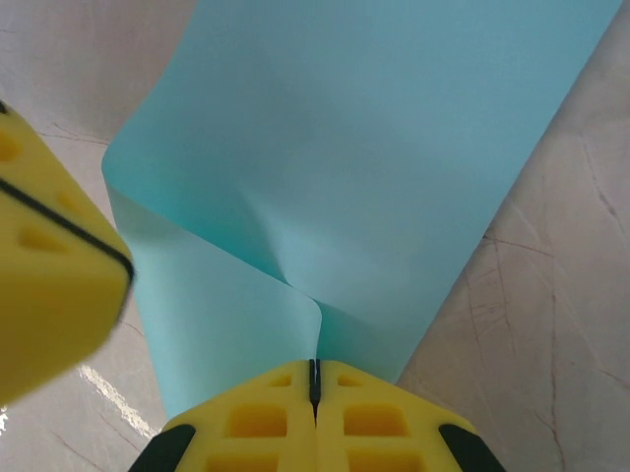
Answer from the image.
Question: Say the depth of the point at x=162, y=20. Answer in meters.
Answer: 0.110 m

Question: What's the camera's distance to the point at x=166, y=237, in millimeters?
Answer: 110 mm

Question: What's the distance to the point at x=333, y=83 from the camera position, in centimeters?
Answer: 9.2 cm

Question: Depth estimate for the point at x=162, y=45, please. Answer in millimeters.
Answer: 110 mm

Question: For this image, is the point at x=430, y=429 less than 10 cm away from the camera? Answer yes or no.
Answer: yes

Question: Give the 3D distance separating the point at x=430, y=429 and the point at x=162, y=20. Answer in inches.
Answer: 4.8 in

